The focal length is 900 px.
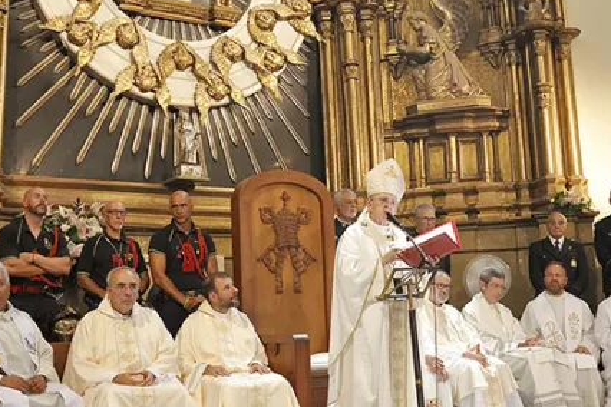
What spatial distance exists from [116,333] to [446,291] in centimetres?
294

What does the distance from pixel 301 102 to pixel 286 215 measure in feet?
8.19

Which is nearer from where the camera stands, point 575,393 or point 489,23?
point 575,393

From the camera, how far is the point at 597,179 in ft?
32.7

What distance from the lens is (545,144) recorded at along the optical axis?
32.1ft

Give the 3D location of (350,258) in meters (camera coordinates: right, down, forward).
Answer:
(0.30, 0.37, 6.12)

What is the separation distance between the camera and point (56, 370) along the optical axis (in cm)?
617

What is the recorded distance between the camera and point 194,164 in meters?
8.81

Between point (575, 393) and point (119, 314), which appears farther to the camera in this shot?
point (575, 393)

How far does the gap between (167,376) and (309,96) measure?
4826mm

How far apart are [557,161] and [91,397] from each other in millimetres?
5978

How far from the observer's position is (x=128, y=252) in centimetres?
687

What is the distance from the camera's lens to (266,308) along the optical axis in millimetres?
7590

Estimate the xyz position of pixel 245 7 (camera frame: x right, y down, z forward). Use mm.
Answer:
(-653, -2150, 9847)

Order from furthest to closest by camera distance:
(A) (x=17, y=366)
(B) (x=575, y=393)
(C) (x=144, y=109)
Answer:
1. (C) (x=144, y=109)
2. (B) (x=575, y=393)
3. (A) (x=17, y=366)

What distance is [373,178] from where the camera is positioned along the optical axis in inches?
247

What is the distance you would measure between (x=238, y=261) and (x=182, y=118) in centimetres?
206

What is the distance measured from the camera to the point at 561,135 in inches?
391

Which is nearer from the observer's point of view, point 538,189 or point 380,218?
point 380,218

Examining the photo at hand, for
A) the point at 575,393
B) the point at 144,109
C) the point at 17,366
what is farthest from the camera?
the point at 144,109

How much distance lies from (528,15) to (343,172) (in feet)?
8.60

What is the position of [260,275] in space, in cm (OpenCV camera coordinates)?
(-38, 61, 763)

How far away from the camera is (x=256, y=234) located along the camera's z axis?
25.3 ft
